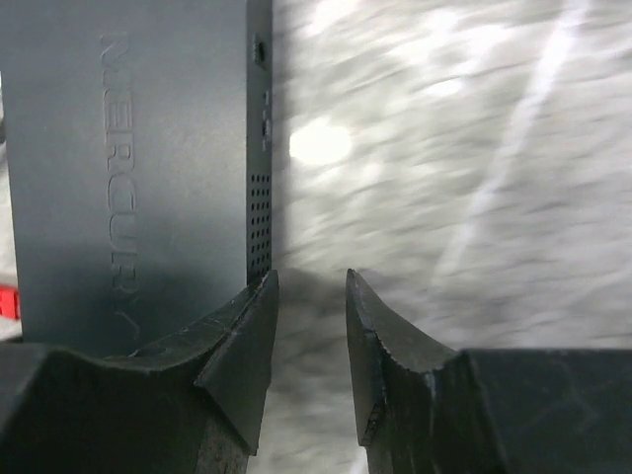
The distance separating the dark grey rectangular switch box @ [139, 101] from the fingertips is 8.9 cm.
